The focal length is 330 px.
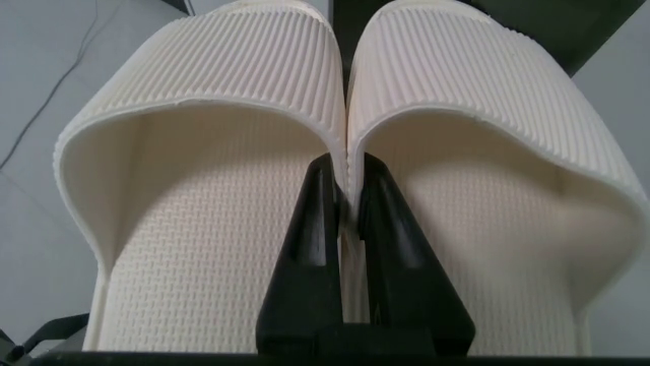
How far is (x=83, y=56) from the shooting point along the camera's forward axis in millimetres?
1119

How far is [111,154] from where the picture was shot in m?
0.132

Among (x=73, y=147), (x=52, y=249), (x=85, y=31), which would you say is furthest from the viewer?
(x=85, y=31)

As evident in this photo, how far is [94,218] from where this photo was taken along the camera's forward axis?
0.126 m

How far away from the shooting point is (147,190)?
14.5 centimetres

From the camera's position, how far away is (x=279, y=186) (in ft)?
0.477

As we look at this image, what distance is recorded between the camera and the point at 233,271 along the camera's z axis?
0.408ft

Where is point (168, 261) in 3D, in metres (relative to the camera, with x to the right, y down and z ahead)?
(-0.061, 0.033, 0.130)

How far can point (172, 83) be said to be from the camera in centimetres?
11.6

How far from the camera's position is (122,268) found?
0.425ft

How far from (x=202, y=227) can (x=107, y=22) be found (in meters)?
1.392

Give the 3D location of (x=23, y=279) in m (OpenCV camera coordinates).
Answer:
(-0.745, 0.251, 0.825)

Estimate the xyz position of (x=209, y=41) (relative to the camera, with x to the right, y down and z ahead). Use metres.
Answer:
(-0.049, -0.058, 0.143)

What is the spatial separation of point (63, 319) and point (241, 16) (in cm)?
95.3

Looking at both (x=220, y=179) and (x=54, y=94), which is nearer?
(x=220, y=179)

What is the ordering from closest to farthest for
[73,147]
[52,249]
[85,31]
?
[73,147], [52,249], [85,31]

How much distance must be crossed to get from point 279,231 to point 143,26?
132.3 cm

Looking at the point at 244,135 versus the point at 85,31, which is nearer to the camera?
the point at 244,135

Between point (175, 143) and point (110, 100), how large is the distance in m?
0.039

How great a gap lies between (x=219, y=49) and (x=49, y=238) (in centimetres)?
101.7

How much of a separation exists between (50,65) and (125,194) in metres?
1.322

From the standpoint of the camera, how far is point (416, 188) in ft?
0.474
